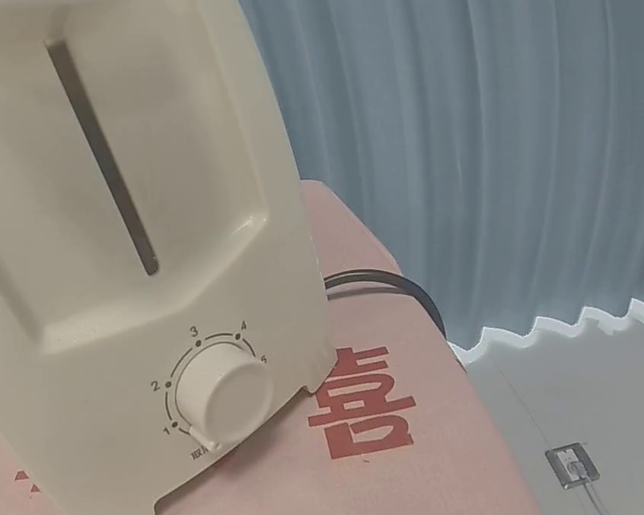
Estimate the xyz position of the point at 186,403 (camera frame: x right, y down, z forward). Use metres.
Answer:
(-0.038, 0.042, 0.105)

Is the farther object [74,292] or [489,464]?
[489,464]

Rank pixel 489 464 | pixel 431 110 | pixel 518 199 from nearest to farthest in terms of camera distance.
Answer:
pixel 489 464 → pixel 431 110 → pixel 518 199

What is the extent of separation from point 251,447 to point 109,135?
0.120m

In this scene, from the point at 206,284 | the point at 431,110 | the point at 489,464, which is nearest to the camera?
the point at 206,284

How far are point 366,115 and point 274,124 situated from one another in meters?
0.888

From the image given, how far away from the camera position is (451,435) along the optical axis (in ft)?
0.465

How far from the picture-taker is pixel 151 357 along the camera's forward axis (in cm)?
9.8

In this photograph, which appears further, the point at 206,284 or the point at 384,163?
the point at 384,163

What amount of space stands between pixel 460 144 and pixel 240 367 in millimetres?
1057

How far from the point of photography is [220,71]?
0.362 feet

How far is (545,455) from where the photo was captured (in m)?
0.959

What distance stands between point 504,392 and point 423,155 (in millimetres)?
700

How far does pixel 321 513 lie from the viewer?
115 mm

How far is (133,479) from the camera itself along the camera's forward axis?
0.100 metres

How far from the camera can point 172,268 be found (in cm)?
10.1

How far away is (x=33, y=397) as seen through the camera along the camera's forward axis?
76mm

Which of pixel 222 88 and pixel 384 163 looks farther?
pixel 384 163

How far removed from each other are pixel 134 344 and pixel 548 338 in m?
1.499

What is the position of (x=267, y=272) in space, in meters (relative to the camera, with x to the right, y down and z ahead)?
(-0.017, 0.005, 0.127)

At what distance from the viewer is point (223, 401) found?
10.6cm

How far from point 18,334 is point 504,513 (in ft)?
0.500

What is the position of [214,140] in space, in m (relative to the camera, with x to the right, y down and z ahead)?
(-0.028, -0.034, 0.111)
